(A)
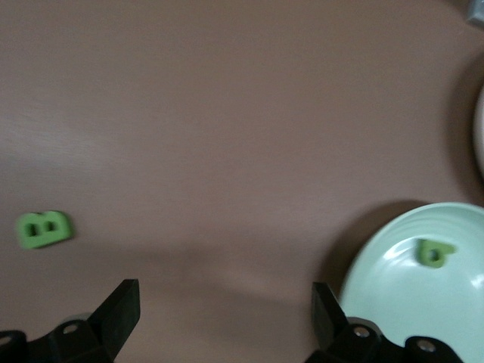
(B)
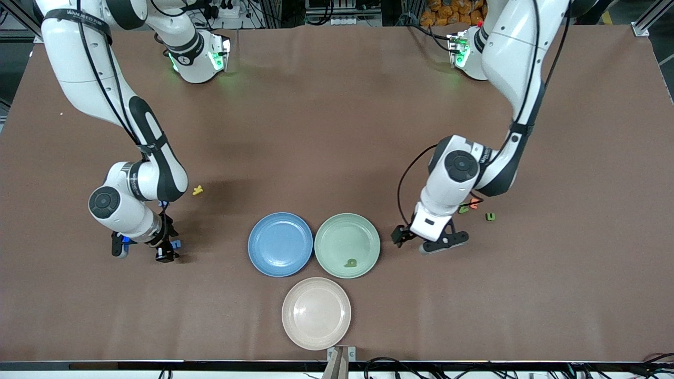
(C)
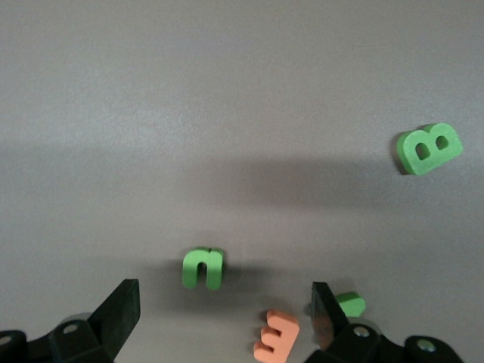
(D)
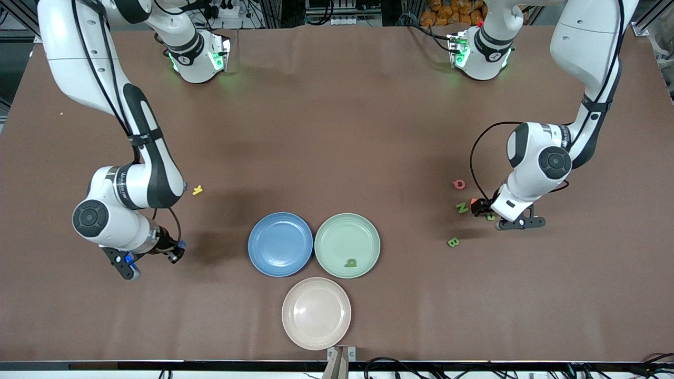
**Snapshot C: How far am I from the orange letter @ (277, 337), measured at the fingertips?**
1.9 in

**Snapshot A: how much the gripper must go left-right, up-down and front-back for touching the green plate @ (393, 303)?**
Right by 5.6 in, then down by 2.0 in, then forward by 3.5 in

